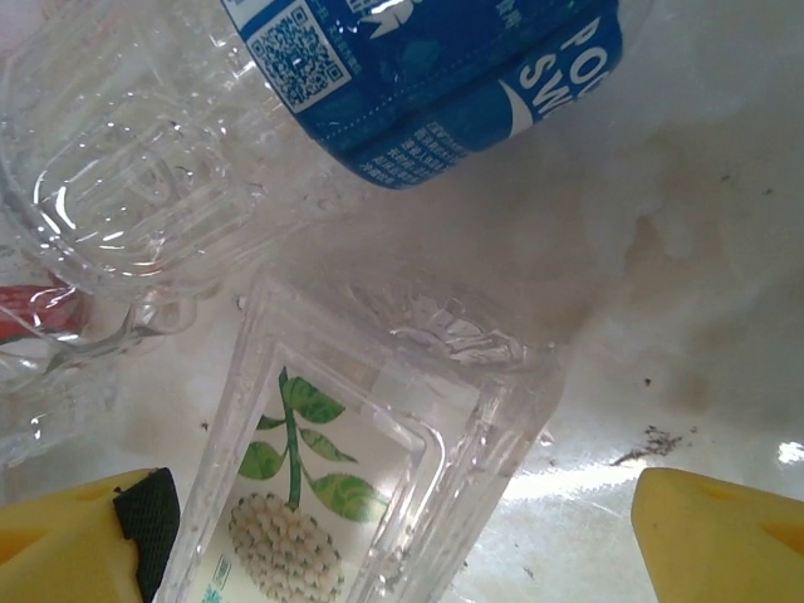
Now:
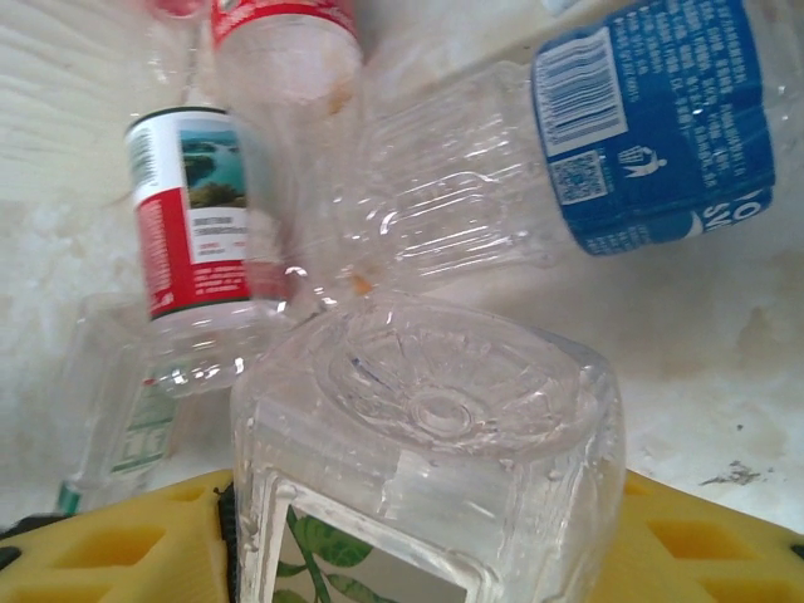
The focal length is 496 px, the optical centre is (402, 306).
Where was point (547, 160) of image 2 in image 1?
[241, 37]
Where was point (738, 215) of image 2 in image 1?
[576, 76]
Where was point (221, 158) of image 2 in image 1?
out of view
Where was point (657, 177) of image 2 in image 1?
[418, 27]
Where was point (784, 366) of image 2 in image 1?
[689, 289]
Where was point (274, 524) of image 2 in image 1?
moved
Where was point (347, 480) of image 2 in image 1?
moved
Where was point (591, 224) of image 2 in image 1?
[352, 138]
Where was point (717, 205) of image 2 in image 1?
[537, 61]
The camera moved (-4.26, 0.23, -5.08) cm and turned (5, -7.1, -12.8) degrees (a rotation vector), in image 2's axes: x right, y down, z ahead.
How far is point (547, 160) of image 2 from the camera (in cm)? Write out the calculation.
Match in image 1: (241, 37)
Lens distortion: small
Without the rotation = (241, 37) rotated by (-5, 7.1, 12.8) degrees = (366, 76)
Shift in x = 366 - 547 = -181 px
Pixels from centre = 366 - 402 = -36 px
Depth = (focal length * move right - pixels from centre * move ahead) / shift = (496 * (-4.26) - (-36) * (-5.08)) / (-181) = (-2112.96 - 182.88) / (-181) = -2295.84 / (-181) = 12.7 cm
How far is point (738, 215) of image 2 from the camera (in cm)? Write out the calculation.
Match in image 1: (576, 76)
Lens distortion: small
Without the rotation = (576, 76) rotated by (-5, 7.1, 12.8) degrees = (685, 166)
Shift in x = 685 - 738 = -53 px
Pixels from centre = 685 - 402 = 283 px
Depth = (focal length * move right - pixels from centre * move ahead) / shift = (496 * (-4.26) - 283 * (-5.08)) / (-53) = (-2112.96 - (-1437.64)) / (-53) = -675.32 / (-53) = 12.7 cm
